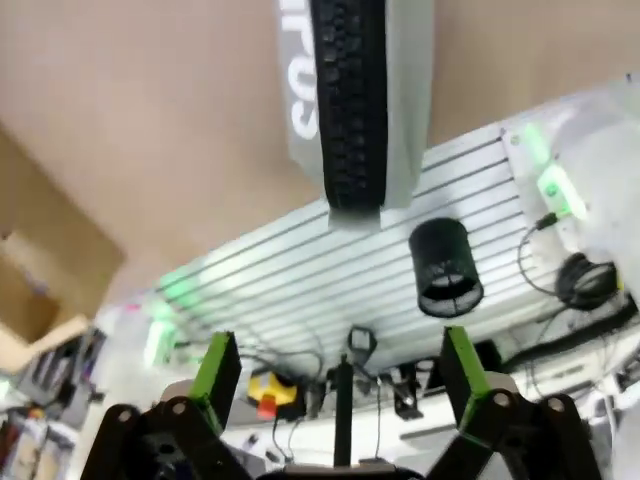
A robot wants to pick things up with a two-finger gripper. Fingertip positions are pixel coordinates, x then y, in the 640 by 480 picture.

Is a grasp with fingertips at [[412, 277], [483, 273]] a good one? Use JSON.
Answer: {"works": true}

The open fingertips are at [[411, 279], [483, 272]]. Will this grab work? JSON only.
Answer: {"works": true}

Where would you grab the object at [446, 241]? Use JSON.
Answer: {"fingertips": [[411, 285], [481, 269]]}

